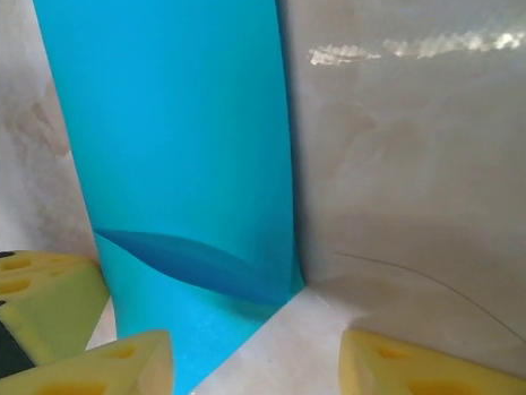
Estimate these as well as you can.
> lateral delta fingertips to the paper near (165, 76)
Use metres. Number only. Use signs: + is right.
-0.021
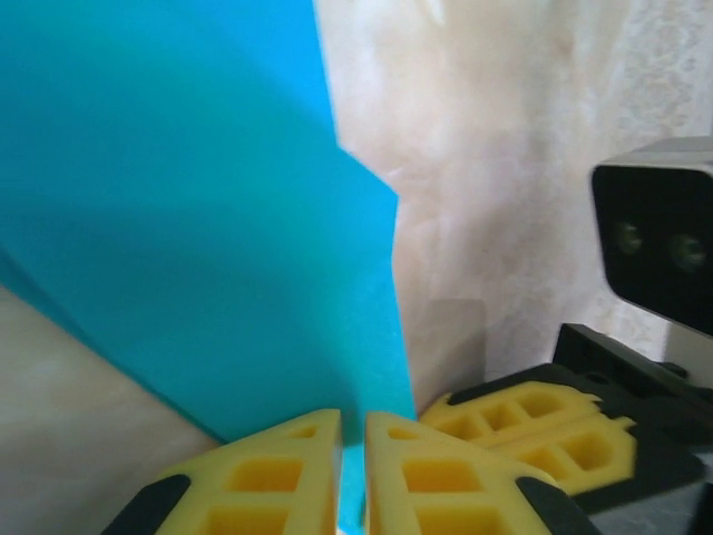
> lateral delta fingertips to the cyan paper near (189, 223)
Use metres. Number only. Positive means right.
-0.026
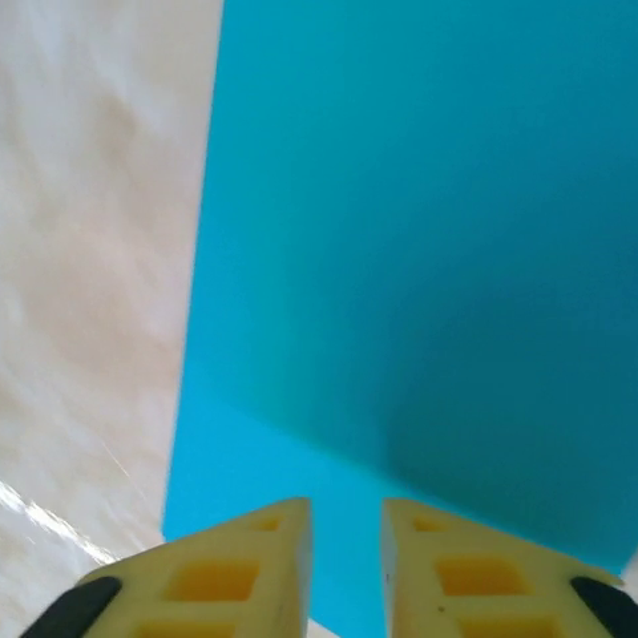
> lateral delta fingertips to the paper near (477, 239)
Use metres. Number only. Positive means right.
0.021
